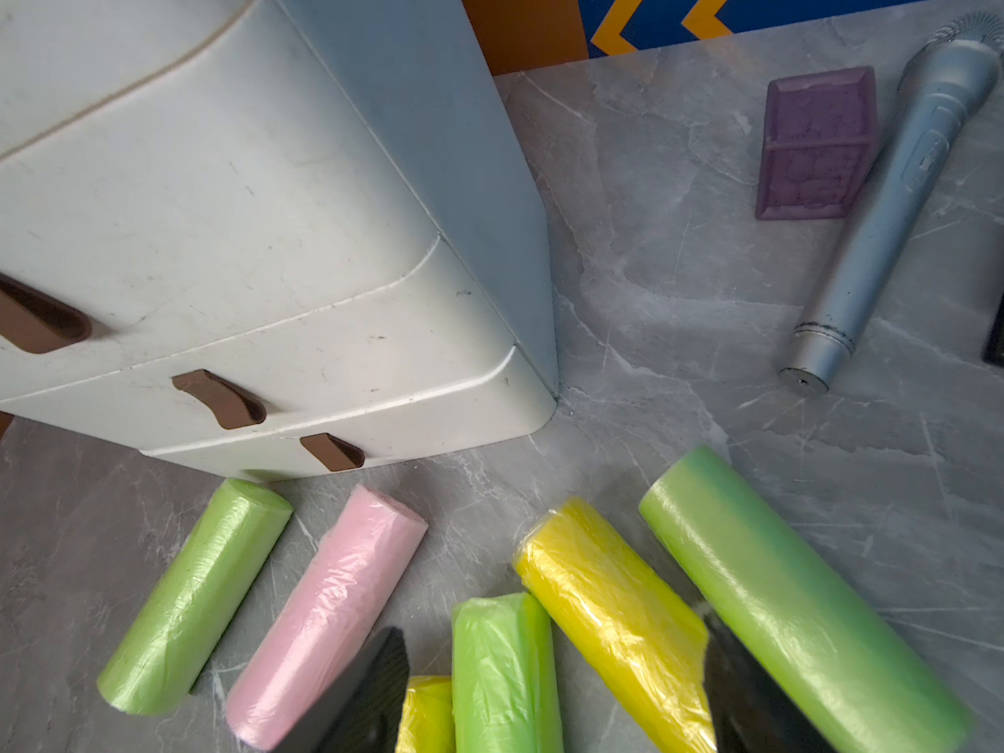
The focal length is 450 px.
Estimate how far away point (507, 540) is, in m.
0.28
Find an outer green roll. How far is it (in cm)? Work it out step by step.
Pixel: (504, 659)
Endpoints: (453, 705), (557, 698)
Apparent span = √((557 − 453)² + (705 − 698)²) = 104 px
True span ≈ 4.9 cm
Distance from the camera = focal length × true span ÷ apparent span = 450 × 4.9 ÷ 104 = 21.2 cm
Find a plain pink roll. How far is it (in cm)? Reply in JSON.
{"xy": [311, 645], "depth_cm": 24.4}
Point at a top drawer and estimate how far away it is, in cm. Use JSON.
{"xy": [217, 205], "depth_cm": 12.9}
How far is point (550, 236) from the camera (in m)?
0.36
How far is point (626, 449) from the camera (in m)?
0.27
